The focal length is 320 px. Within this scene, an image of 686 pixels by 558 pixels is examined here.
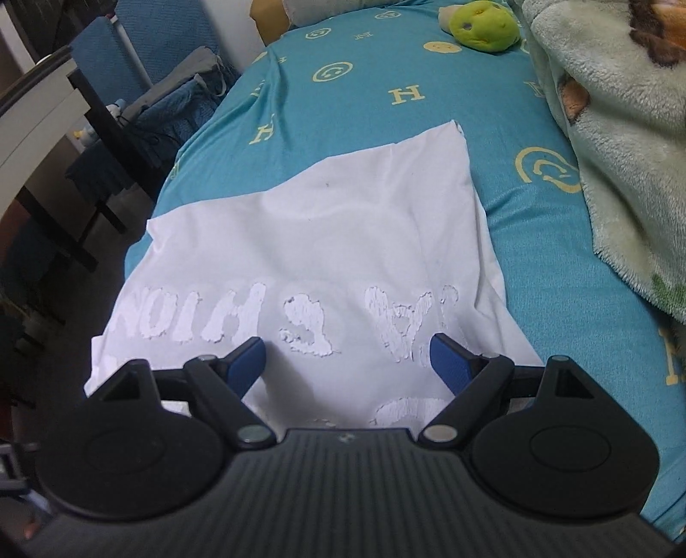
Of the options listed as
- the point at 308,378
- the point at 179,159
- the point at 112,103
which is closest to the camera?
the point at 308,378

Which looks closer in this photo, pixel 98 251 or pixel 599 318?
pixel 599 318

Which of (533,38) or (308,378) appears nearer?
(308,378)

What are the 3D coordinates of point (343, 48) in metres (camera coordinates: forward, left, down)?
(0.558, 0.010, -0.460)

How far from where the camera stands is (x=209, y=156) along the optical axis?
42.4cm

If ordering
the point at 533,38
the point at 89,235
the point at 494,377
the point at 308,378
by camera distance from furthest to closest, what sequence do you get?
the point at 89,235 > the point at 533,38 > the point at 308,378 > the point at 494,377

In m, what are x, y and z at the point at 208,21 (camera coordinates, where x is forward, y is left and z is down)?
(0.893, 0.555, -0.974)

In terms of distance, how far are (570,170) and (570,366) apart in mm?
243

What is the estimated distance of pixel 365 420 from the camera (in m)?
0.15

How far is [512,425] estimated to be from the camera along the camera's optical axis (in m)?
0.05

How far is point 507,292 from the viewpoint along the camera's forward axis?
18.7cm

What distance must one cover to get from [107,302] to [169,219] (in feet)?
3.42

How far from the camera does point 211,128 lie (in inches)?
18.28

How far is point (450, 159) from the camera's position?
191 mm

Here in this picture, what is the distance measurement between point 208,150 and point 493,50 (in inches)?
20.50

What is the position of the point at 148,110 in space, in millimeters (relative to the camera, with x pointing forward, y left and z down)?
(793, 650, -508)

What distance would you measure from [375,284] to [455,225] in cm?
5.7

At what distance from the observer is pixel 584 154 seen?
0.20 metres

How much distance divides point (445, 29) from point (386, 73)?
0.25m

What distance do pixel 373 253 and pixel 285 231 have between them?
0.238 ft

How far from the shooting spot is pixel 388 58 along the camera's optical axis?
1.520ft

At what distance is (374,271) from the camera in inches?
7.55
